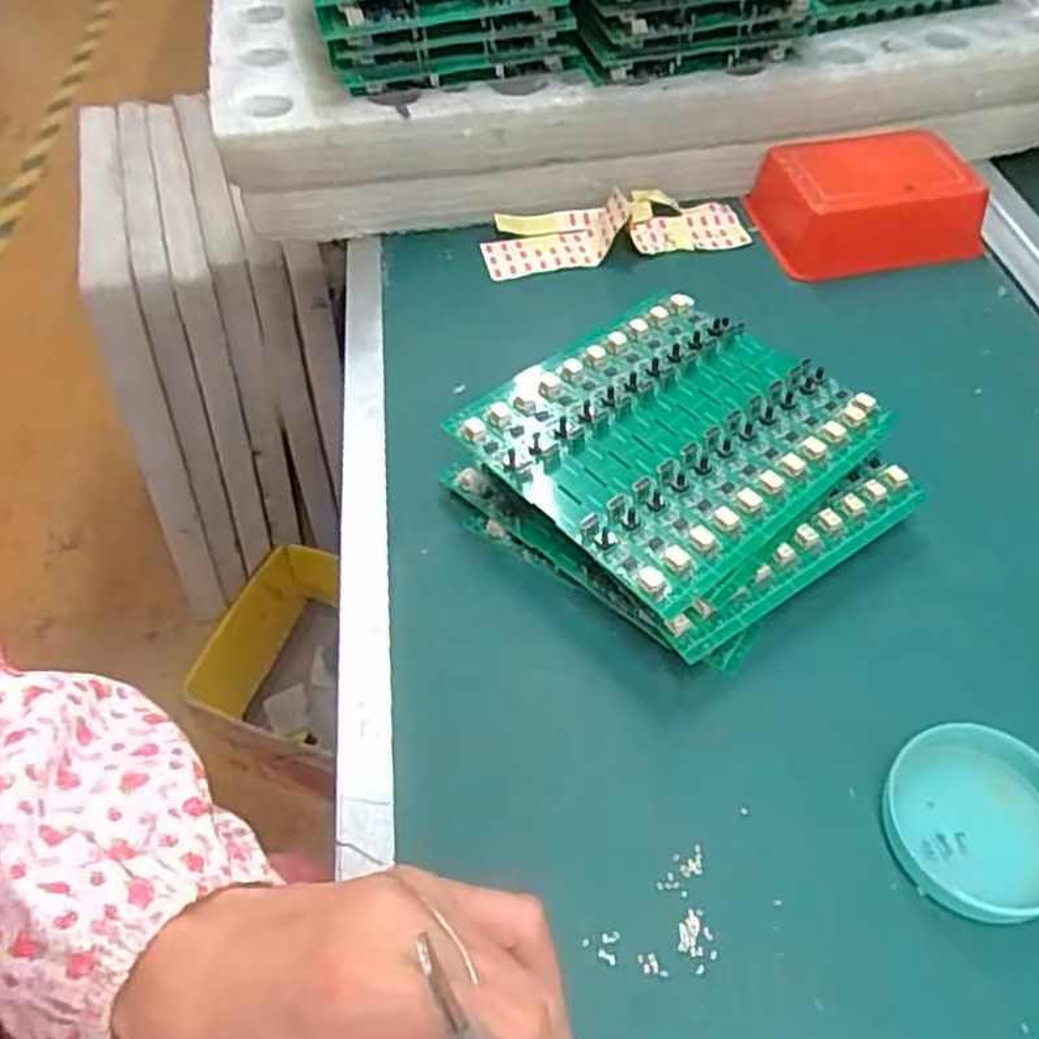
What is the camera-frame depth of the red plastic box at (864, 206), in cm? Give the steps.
Edges: (749, 220), (986, 186)
Physical span across the line of sight ≈ 14.6 cm
Span in pixels = √((986 − 749)² + (220 − 186)²) = 239 px
Focal length ≈ 870 px
Distance from the camera = focal length × physical span ÷ span in pixels = 870 × 14.6 ÷ 239 = 53.1 cm
